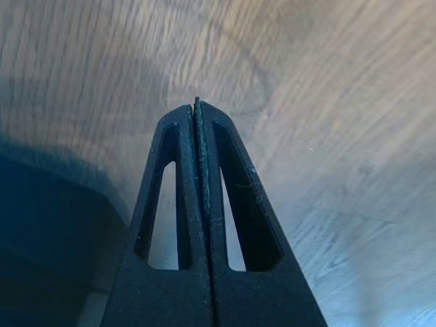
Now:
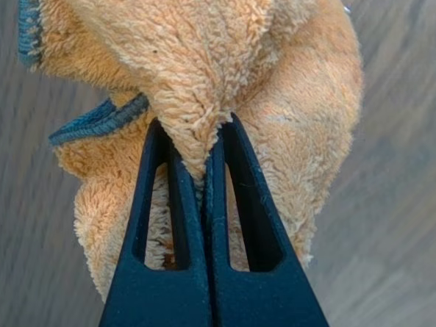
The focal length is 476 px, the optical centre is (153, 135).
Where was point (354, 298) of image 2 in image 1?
[358, 4]
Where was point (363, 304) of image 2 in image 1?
[365, 10]
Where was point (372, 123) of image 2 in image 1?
out of view
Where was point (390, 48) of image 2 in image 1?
out of view
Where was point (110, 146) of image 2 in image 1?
out of view
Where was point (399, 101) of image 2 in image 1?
out of view
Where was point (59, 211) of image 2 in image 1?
out of view
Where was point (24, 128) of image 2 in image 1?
out of view
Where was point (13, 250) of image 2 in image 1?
out of view
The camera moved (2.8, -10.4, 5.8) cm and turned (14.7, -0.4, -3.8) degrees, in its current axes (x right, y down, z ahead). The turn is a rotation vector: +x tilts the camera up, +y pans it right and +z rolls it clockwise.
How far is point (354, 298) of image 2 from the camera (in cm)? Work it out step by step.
Same point in image 1: (358, 4)
Lens distortion: small
Without the rotation = (358, 4) rotated by (-14.7, 0.4, 3.8) degrees = (359, 142)
Shift in y = 142 - 298 = -156 px
Pixels from centre = 142 - 135 = 7 px
Depth = (focal length * move down - pixels from centre * move ahead) / shift = (476 * (-10.4) - 7 * 5.8) / (-156) = (-4950.4 - 40.6) / (-156) = -4991 / (-156) = 32.0 cm
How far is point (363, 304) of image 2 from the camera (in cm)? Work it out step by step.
Same point in image 1: (365, 10)
Lens distortion: small
Without the rotation = (365, 10) rotated by (-14.7, 0.4, 3.8) degrees = (366, 149)
Shift in y = 149 - 304 = -155 px
Pixels from centre = 149 - 135 = 14 px
Depth = (focal length * move down - pixels from centre * move ahead) / shift = (476 * (-10.4) - 14 * 5.8) / (-155) = (-4950.4 - 81.2) / (-155) = -5031.6 / (-155) = 32.5 cm
